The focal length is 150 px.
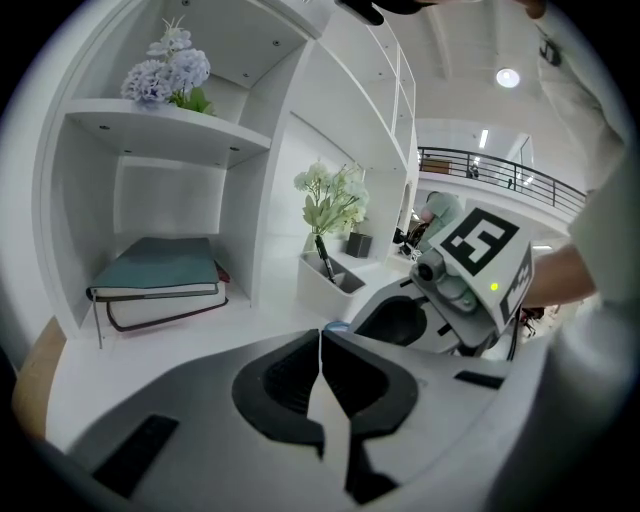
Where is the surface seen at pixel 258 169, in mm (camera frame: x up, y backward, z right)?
(129, -197, -90)

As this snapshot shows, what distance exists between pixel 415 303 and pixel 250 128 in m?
0.377

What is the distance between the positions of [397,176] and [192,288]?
2.909ft

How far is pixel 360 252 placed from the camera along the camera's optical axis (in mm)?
749

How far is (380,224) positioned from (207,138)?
0.786 metres

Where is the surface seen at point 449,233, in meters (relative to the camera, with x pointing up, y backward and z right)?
(0.022, -0.118, 0.125)

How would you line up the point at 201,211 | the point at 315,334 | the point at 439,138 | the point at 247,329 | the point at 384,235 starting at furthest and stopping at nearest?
the point at 439,138, the point at 384,235, the point at 201,211, the point at 247,329, the point at 315,334

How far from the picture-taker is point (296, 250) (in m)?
0.591

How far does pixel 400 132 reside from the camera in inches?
24.09

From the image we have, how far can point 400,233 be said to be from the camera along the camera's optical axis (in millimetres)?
1459

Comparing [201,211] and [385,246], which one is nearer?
[201,211]

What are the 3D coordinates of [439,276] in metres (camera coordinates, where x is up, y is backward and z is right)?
(-0.018, -0.114, 0.107)

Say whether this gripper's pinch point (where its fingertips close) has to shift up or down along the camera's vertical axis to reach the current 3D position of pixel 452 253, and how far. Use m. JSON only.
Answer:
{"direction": "up", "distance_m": 0.056}

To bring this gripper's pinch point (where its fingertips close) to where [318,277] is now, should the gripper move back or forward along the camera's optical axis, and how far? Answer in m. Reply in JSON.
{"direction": "forward", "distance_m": 0.140}

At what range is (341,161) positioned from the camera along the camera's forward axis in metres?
0.637

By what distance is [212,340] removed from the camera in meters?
0.148

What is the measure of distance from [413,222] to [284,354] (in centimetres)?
469.7

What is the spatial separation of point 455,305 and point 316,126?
0.643 meters

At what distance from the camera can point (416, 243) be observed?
1398 mm

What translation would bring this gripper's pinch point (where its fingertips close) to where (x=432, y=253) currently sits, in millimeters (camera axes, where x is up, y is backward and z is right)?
(56, -12, 98)

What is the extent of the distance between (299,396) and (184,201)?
1.405 ft

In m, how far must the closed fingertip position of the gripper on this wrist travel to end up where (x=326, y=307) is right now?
0.140

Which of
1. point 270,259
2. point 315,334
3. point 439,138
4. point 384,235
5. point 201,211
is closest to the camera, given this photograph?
point 315,334

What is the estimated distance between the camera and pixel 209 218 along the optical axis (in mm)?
329

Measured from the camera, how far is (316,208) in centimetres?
32.0

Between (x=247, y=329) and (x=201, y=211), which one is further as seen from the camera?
(x=201, y=211)

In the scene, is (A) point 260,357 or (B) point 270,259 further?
(B) point 270,259
